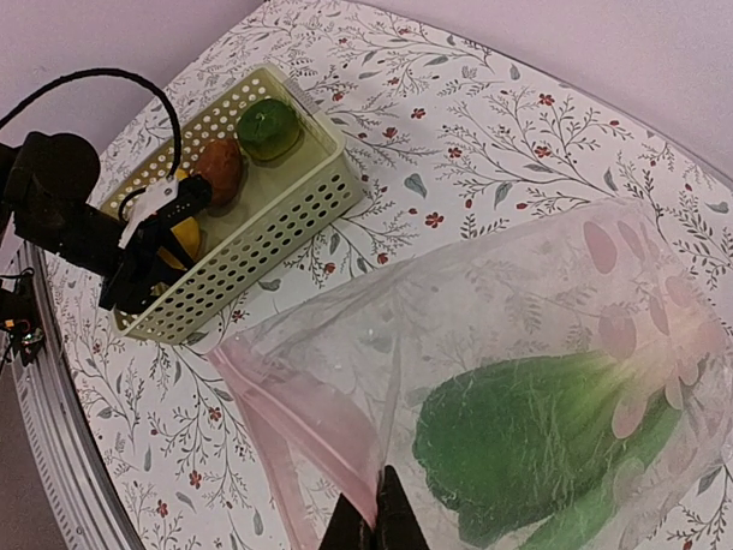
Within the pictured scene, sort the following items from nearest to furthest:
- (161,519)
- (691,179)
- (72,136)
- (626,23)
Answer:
1. (72,136)
2. (626,23)
3. (691,179)
4. (161,519)

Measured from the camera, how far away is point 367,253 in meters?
0.389

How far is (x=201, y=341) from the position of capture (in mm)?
412

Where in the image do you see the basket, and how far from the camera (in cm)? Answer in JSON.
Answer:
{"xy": [296, 208], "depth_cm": 36.7}

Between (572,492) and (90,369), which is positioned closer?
(572,492)

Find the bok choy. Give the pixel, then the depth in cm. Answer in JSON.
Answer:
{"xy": [544, 436], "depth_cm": 28.5}

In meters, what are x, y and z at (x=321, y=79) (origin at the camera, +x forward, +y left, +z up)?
(0.514, 0.061, 0.266)

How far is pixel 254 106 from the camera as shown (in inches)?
17.47

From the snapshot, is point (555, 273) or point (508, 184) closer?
point (555, 273)

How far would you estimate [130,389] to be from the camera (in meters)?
0.421

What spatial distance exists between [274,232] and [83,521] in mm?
450

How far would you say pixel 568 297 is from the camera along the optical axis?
316 mm

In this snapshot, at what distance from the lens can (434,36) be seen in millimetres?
483

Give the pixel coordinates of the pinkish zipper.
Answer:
(281,431)

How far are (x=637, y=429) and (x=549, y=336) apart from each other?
0.107m

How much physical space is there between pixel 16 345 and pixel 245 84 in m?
0.576

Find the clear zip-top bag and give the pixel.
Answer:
[522,334]

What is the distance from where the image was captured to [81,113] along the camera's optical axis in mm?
614

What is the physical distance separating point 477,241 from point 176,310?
0.967 feet

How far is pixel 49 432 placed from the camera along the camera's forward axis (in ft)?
1.446

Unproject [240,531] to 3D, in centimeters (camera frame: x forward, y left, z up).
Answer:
(32.0, 11.7, -24.0)
